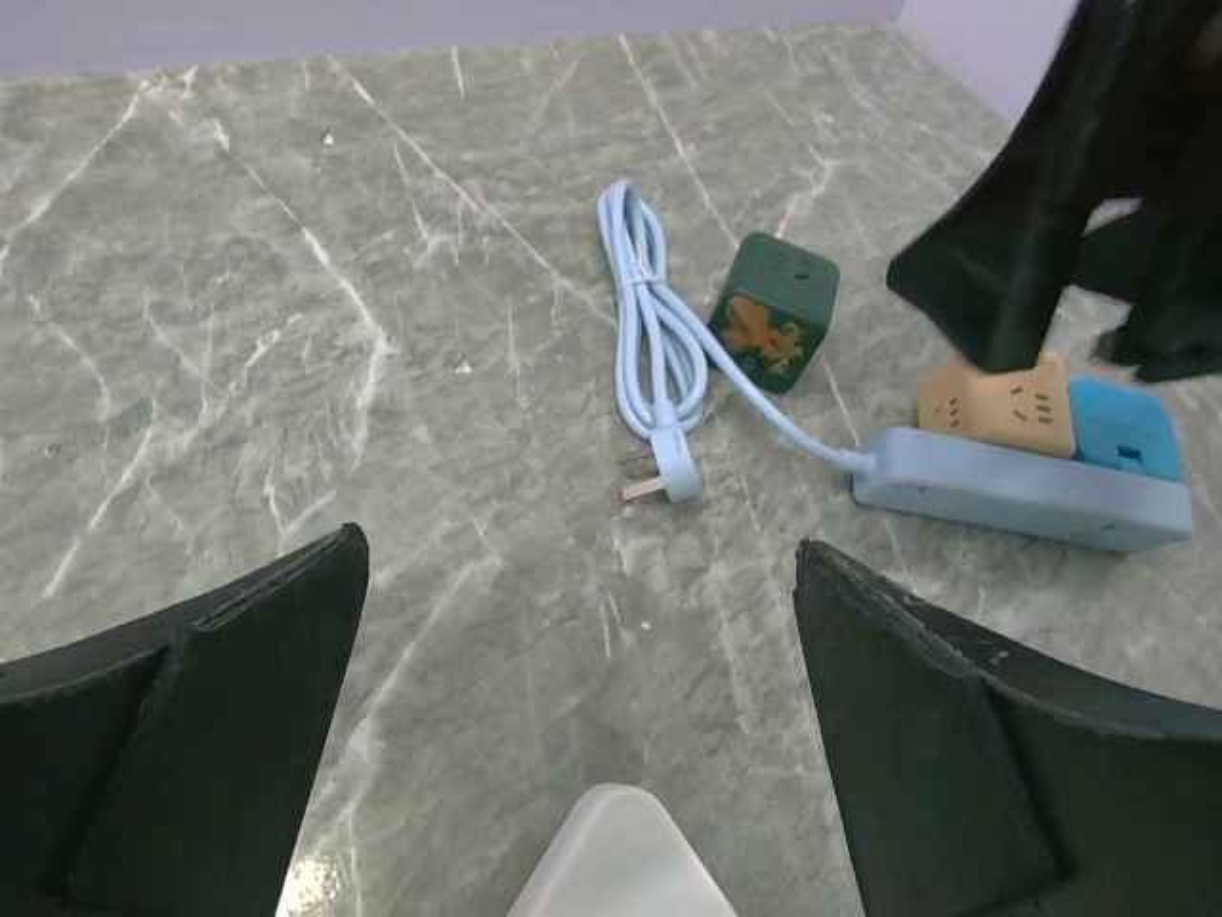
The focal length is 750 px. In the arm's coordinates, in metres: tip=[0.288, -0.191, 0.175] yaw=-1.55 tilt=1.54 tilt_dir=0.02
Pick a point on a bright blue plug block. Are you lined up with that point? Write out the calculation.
Bright blue plug block: pixel (1129, 432)
Going straight down, the gripper lands at: (495, 772)
Error right in the image ≈ 0.312 m
Error up in the image ≈ 0.183 m
Image right, in the arm's axes = (cos(yaw), sin(yaw)) = (cos(-1.55), sin(-1.55)) = (0.021, -1.000)
Image up, in the arm's axes = (-sin(yaw), cos(yaw)) = (1.000, 0.021)
Move = error right × image right + error up × image up = 0.312 × (0.021, -1.000) + 0.183 × (1.000, 0.021) = (0.190, -0.308) m
New position = tip + move = (0.288, -0.191) + (0.190, -0.308) = (0.478, -0.499) m
Distance to move = √(0.190² + (-0.308)²) = 0.362 m
Lined up (within 0.02 m)? 0.362 ≥ 0.02, so no
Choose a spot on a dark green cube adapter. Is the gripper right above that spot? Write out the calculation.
Dark green cube adapter: pixel (774, 318)
Going straight down, the gripper lands at: (495, 772)
Error right in the image ≈ 0.111 m
Error up in the image ≈ 0.214 m
Image right, in the arm's axes = (cos(yaw), sin(yaw)) = (cos(-1.55), sin(-1.55)) = (0.021, -1.000)
Image up, in the arm's axes = (-sin(yaw), cos(yaw)) = (1.000, 0.021)
Move = error right × image right + error up × image up = 0.111 × (0.021, -1.000) + 0.214 × (1.000, 0.021) = (0.216, -0.107) m
New position = tip + move = (0.288, -0.191) + (0.216, -0.107) = (0.504, -0.298) m
Distance to move = √(0.216² + (-0.107)²) = 0.241 m
Lined up (within 0.02 m)? 0.241 ≥ 0.02, so no
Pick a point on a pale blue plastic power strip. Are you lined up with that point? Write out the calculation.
Pale blue plastic power strip: pixel (1022, 491)
Going straight down, the gripper lands at: (495, 772)
Error right in the image ≈ 0.233 m
Error up in the image ≈ 0.134 m
Image right, in the arm's axes = (cos(yaw), sin(yaw)) = (cos(-1.55), sin(-1.55)) = (0.021, -1.000)
Image up, in the arm's axes = (-sin(yaw), cos(yaw)) = (1.000, 0.021)
Move = error right × image right + error up × image up = 0.233 × (0.021, -1.000) + 0.134 × (1.000, 0.021) = (0.139, -0.230) m
New position = tip + move = (0.288, -0.191) + (0.139, -0.230) = (0.427, -0.421) m
Distance to move = √(0.139² + (-0.230)²) = 0.269 m
Lined up (within 0.02 m)? 0.269 ≥ 0.02, so no
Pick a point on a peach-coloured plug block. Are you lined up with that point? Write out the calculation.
Peach-coloured plug block: pixel (995, 402)
Going straight down, the gripper lands at: (495, 772)
Error right in the image ≈ 0.219 m
Error up in the image ≈ 0.173 m
Image right, in the arm's axes = (cos(yaw), sin(yaw)) = (cos(-1.55), sin(-1.55)) = (0.021, -1.000)
Image up, in the arm's axes = (-sin(yaw), cos(yaw)) = (1.000, 0.021)
Move = error right × image right + error up × image up = 0.219 × (0.021, -1.000) + 0.173 × (1.000, 0.021) = (0.178, -0.215) m
New position = tip + move = (0.288, -0.191) + (0.178, -0.215) = (0.466, -0.406) m
Distance to move = √(0.178² + (-0.215)²) = 0.279 m
Lined up (within 0.02 m)? 0.279 ≥ 0.02, so no
